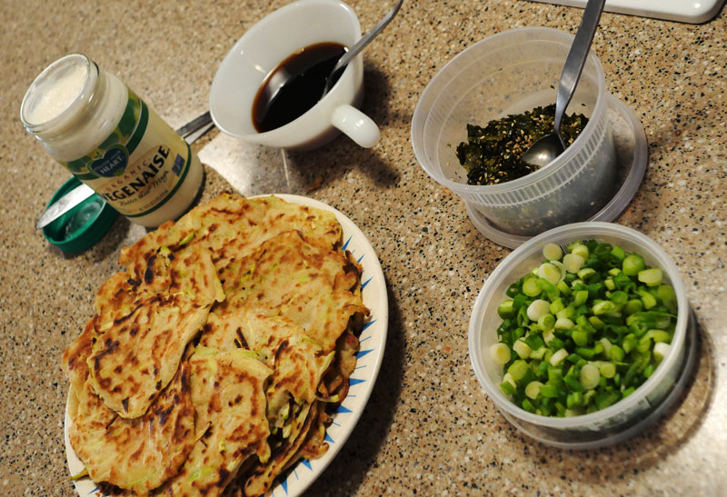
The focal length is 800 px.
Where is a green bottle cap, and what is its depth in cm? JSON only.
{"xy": [79, 221], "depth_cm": 61.9}
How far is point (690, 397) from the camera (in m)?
0.385
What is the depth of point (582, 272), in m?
0.404
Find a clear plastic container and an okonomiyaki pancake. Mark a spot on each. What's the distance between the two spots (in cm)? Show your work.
Clear plastic container: at (616, 412), depth ≈ 36.7 cm
Okonomiyaki pancake: at (235, 228), depth ≈ 50.1 cm
Offset across the image ≈ 21.4 cm
Depth offset = 50.1 - 36.7 = 13.4 cm
Distance = √(offset across the image² + depth offset²) = √(21.4² + 13.4²) = 25.2 cm
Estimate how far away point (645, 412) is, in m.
0.385
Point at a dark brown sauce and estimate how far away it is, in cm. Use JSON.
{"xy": [294, 85], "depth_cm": 55.0}
